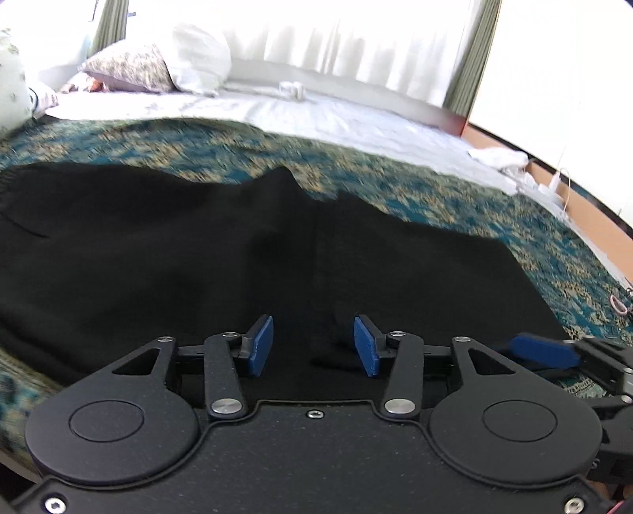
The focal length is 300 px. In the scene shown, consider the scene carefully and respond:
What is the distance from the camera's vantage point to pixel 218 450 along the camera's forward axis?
1.77 inches

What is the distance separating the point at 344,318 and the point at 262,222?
11.3cm

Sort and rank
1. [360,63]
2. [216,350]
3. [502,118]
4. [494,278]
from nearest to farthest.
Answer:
[216,350] < [494,278] < [502,118] < [360,63]

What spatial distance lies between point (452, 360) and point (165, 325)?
0.16m

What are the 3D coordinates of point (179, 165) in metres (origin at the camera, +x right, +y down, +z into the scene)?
(-0.189, -0.116, 0.371)

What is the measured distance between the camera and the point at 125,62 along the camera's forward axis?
0.77m

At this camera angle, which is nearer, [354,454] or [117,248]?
[354,454]

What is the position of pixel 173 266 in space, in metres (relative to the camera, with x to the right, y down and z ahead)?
(-0.102, 0.014, 0.195)

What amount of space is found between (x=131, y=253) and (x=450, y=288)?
268 mm

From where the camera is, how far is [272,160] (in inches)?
18.02

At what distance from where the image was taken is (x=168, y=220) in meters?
0.23

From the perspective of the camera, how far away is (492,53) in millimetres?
1210

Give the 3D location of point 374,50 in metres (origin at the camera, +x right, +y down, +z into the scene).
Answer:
(0.351, -1.159, 1.424)

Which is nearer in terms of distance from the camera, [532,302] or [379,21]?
[532,302]

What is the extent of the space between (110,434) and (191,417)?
0.064 ft

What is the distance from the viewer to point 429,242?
29.8cm

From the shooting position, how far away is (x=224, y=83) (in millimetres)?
1195

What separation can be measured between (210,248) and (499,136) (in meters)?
1.57

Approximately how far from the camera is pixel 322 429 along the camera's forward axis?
5.3 cm

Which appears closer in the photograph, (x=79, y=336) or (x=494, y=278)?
(x=79, y=336)

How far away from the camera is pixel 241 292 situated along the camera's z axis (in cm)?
19.5

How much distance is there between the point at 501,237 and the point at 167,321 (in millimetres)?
500

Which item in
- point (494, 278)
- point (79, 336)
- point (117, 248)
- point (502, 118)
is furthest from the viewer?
point (502, 118)
